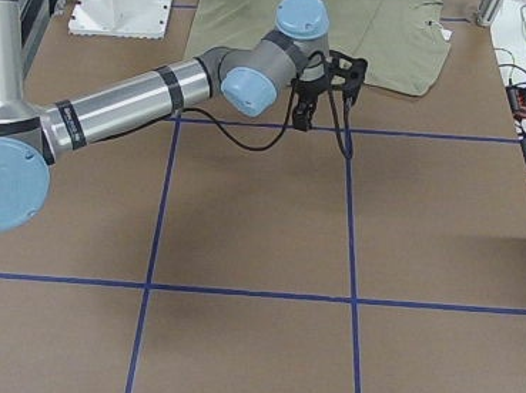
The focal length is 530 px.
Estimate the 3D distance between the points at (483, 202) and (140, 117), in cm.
75.4
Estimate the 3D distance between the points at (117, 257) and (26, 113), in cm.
51.2
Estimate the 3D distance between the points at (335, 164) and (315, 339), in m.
0.386
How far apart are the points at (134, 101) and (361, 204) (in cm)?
55.6
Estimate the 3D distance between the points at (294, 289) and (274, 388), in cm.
18.0
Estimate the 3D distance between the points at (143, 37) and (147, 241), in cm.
58.6
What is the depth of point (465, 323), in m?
0.980
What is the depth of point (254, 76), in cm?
75.4
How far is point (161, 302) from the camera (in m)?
1.001
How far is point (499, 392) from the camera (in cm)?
91.2
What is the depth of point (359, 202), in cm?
112.5
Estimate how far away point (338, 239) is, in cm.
107.3
